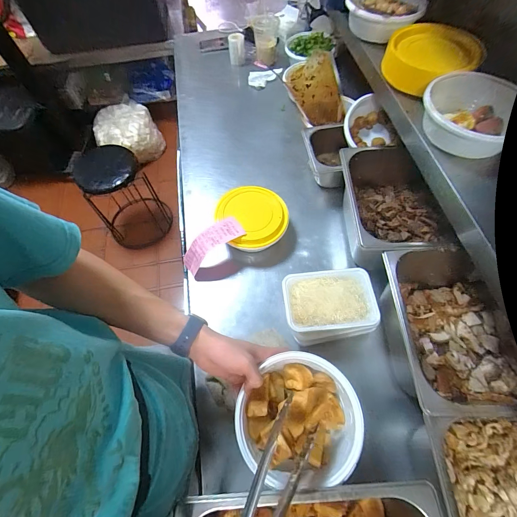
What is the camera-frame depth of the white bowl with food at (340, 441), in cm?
41.1
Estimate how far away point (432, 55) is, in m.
0.54
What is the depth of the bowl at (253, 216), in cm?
67.6
